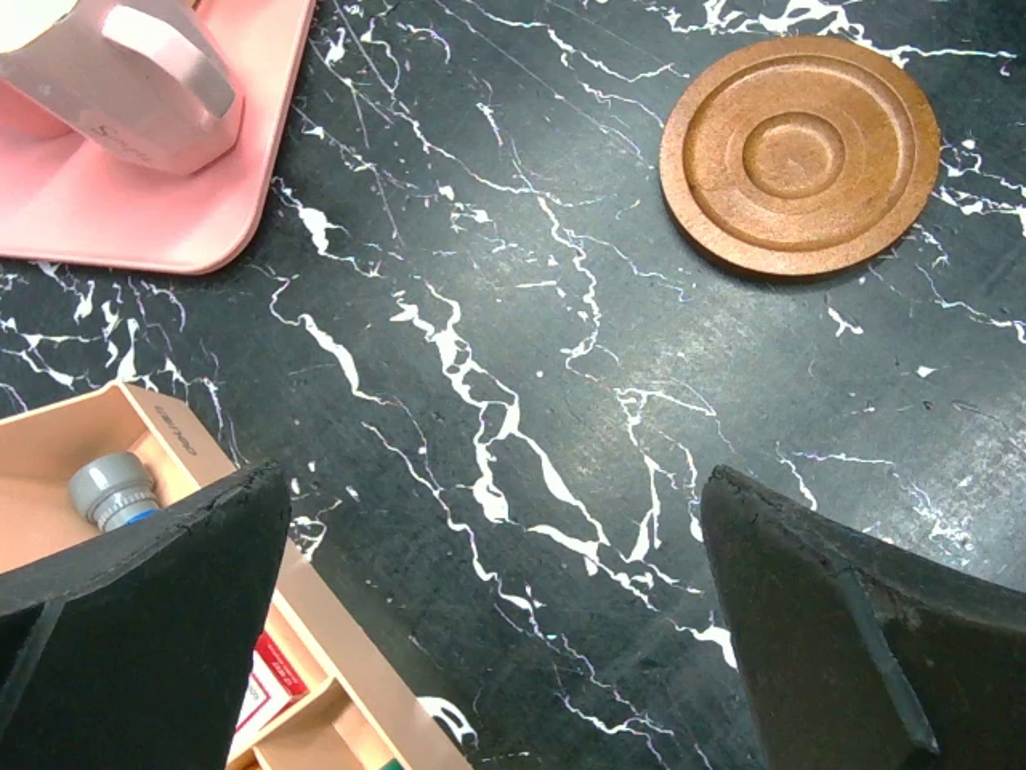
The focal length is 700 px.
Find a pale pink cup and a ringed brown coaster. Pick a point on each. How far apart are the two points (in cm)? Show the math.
Pale pink cup: at (117, 63), depth ≈ 27.3 cm
Ringed brown coaster: at (802, 135), depth ≈ 29.0 cm
Gap across the image ≈ 28.0 cm
Depth gap = 29.0 - 27.3 = 1.7 cm
Distance = sqrt(gap across the image^2 + depth gap^2) = sqrt(28.0^2 + 1.7^2) = 28.1 cm
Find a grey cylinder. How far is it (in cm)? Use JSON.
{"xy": [113, 496], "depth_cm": 30.5}
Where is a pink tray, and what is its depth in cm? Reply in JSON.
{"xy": [28, 199], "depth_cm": 38.7}
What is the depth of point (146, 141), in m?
0.320
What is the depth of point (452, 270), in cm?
32.0
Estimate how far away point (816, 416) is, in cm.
27.1
